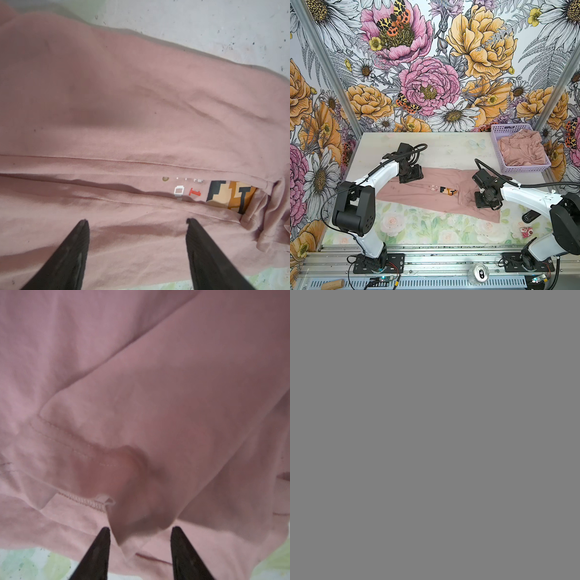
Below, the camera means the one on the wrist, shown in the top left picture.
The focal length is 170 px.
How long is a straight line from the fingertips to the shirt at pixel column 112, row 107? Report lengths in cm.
9.4 cm.

